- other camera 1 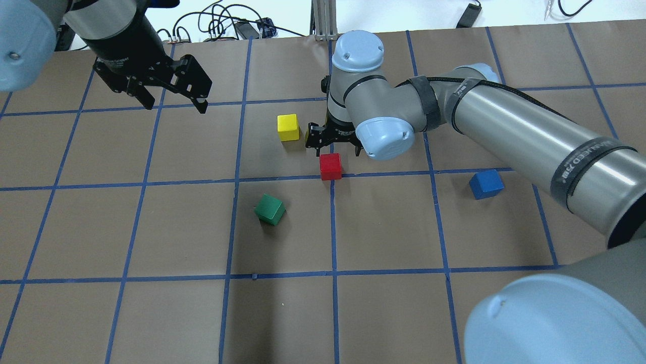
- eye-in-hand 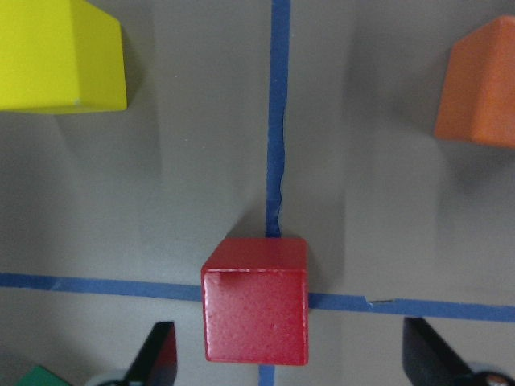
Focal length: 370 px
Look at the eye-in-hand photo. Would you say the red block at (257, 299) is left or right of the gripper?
Left.
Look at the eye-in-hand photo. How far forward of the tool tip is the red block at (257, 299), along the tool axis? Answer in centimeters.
1.4 cm.
